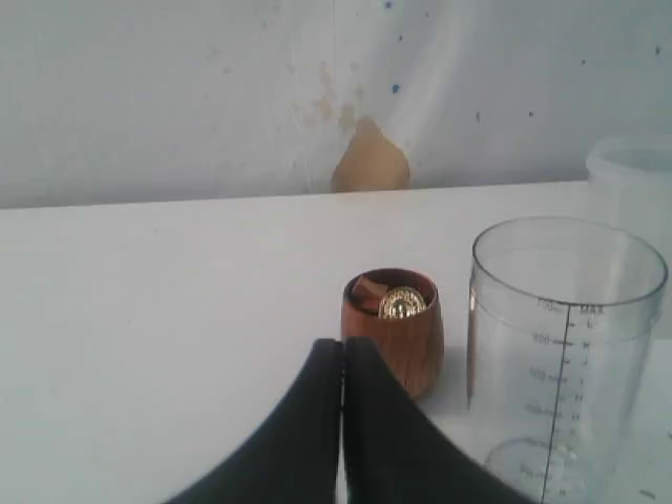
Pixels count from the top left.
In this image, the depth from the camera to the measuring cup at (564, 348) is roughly 23.5 cm.
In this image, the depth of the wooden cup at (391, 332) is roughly 34.0 cm.
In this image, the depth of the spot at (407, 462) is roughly 6.9 cm.
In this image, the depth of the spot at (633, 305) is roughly 21.9 cm.
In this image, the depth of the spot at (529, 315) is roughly 23.8 cm.
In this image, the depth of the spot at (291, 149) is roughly 75.2 cm.
